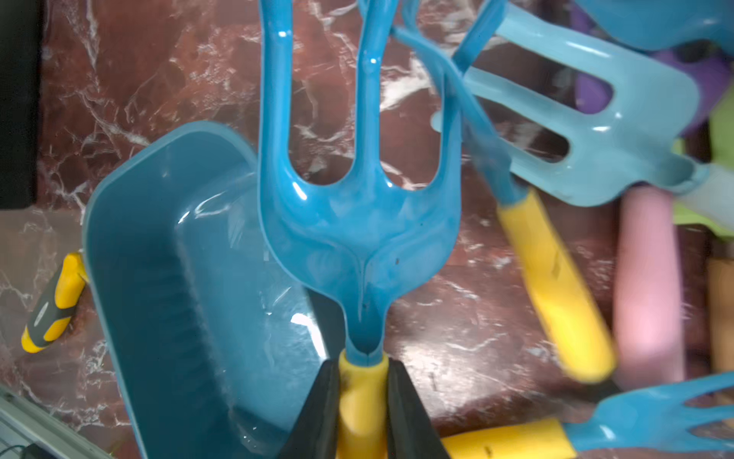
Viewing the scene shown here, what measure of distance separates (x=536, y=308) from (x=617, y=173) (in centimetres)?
8.3

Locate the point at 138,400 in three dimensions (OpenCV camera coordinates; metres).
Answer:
(-0.159, 0.117, 0.185)

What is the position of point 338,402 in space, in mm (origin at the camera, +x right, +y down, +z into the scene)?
(-7, 50, 78)

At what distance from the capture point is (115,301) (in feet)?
0.623

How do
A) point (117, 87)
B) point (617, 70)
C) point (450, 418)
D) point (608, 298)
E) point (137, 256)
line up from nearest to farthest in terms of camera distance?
point (617, 70)
point (608, 298)
point (450, 418)
point (137, 256)
point (117, 87)

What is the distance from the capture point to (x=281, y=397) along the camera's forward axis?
0.219m

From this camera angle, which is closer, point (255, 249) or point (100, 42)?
point (255, 249)

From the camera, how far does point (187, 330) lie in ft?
0.738

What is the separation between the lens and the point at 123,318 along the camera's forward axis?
19.2cm

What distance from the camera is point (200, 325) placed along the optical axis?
0.764ft

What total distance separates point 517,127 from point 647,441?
0.169m

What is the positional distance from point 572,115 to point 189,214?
284 mm

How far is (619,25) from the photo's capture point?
11.8cm

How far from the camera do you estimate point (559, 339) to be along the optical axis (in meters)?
0.144

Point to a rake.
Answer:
(359, 223)

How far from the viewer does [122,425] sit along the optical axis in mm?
290

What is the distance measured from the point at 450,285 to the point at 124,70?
0.350 metres

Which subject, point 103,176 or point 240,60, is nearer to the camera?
point 240,60
